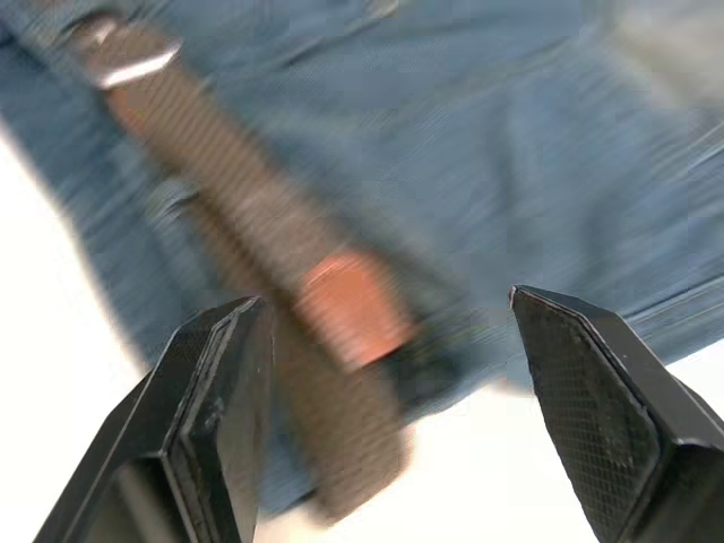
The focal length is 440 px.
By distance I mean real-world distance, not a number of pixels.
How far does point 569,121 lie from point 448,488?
182 mm

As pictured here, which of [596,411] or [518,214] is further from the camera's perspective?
[518,214]

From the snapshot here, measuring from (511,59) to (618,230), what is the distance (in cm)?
11.5

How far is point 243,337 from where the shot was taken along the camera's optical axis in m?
0.075

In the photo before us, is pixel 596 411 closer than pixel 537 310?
Yes

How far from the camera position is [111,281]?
0.591 ft

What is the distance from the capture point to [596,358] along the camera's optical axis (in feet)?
0.222

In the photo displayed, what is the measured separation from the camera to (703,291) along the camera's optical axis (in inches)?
7.04

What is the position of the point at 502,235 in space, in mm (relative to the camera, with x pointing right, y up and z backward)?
(60, 13, -191)

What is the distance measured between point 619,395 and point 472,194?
5.91 inches

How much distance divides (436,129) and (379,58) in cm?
5.5

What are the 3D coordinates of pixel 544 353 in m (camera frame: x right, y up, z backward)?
(0.036, -0.017, -0.088)

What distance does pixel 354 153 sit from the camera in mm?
213

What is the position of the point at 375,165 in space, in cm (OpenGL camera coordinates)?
(0.5, 4.8, -21.0)

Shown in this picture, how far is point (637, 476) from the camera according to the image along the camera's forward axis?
0.199 feet

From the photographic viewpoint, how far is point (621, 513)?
0.065 metres

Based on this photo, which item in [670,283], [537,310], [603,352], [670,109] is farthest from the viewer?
[670,109]

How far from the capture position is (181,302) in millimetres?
168

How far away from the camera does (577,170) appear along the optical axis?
0.209m

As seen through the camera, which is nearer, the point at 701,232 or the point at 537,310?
the point at 537,310

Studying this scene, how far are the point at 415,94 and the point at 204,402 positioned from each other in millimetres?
208

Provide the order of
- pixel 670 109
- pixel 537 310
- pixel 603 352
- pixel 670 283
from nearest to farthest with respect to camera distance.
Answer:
1. pixel 603 352
2. pixel 537 310
3. pixel 670 283
4. pixel 670 109

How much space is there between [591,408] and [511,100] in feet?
0.653
